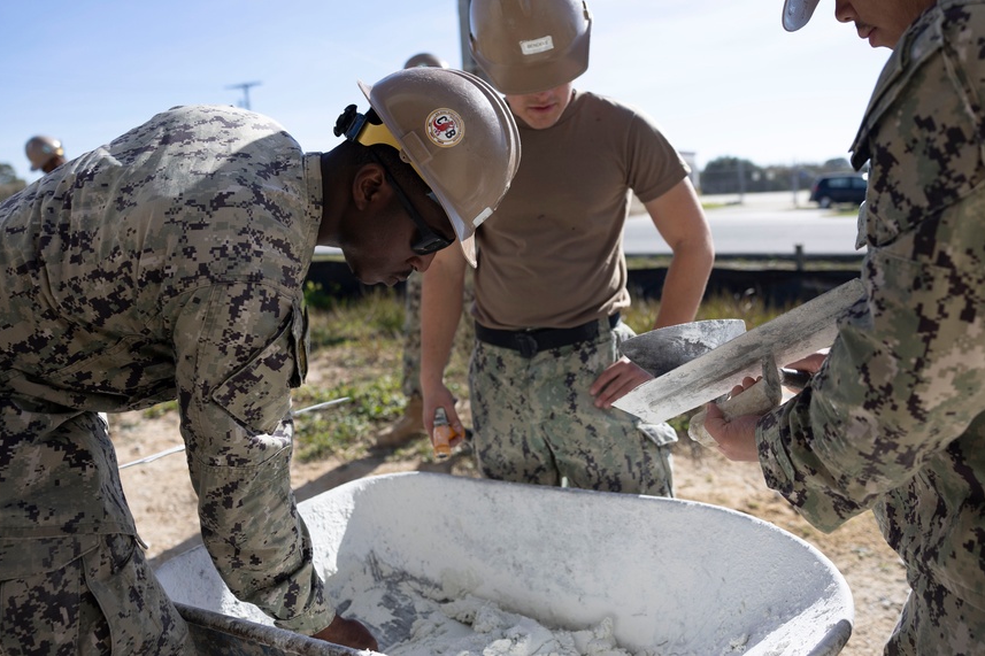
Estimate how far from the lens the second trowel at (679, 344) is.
approx. 6.1 feet
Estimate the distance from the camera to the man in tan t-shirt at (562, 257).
approx. 7.3 feet
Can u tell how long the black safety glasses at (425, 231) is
approx. 0.6 feet
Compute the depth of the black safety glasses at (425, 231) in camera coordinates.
approx. 5.4 feet
